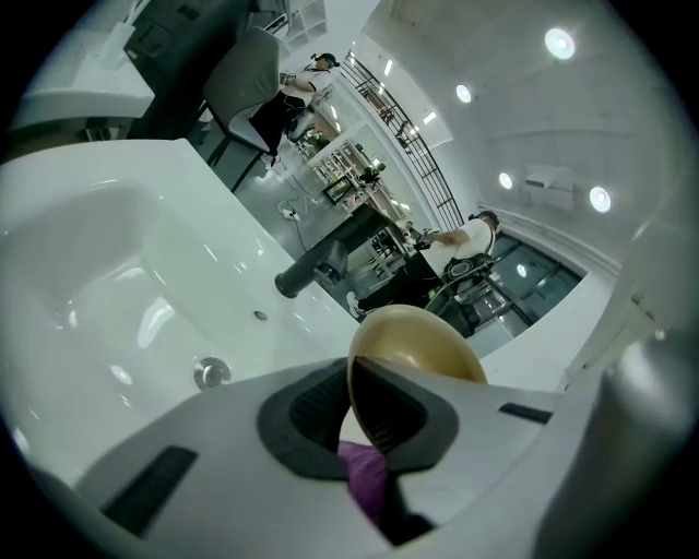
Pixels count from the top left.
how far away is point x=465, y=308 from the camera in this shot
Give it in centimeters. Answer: 179.3 cm
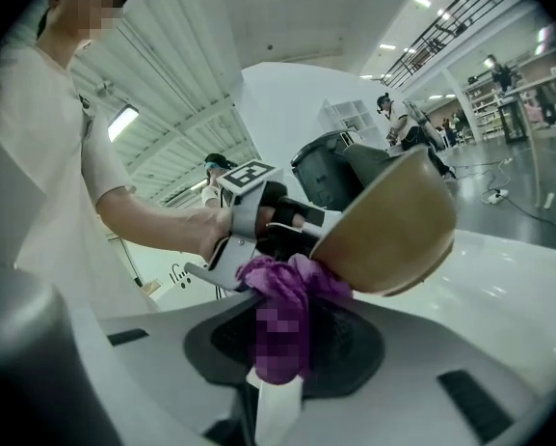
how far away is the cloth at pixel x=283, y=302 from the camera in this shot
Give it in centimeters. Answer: 9.3 cm
